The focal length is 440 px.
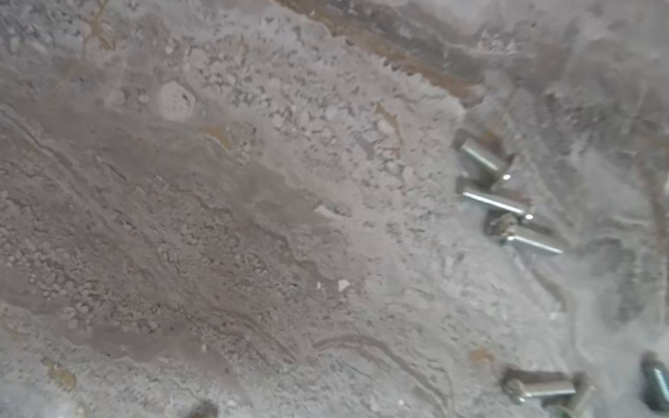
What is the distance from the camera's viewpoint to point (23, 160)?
0.369 ft

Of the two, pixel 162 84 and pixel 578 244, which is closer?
pixel 162 84

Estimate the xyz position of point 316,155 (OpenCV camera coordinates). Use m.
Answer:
(-0.006, -0.014, 0.134)

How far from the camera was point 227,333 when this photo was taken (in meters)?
0.128

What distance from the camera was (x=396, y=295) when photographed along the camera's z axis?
0.464ft

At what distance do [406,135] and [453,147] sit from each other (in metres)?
0.015

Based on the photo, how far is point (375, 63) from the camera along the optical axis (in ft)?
0.455

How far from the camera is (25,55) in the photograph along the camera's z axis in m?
0.113

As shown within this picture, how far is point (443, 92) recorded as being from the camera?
0.144 metres

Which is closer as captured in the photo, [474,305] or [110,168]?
[110,168]

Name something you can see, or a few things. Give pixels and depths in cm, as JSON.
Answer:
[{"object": "lone screw", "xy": [662, 388], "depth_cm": 16.5}, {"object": "grey veined counter", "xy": [51, 204], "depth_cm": 11.4}]

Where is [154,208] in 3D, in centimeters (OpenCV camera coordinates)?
(-5.2, 0.0, 12.2)

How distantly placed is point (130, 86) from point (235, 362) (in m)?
0.081

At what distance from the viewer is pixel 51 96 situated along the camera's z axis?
0.115 meters

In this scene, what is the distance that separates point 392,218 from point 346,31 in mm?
53

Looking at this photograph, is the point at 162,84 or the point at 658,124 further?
the point at 658,124

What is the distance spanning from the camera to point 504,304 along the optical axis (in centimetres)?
15.1

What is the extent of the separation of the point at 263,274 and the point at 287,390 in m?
0.035
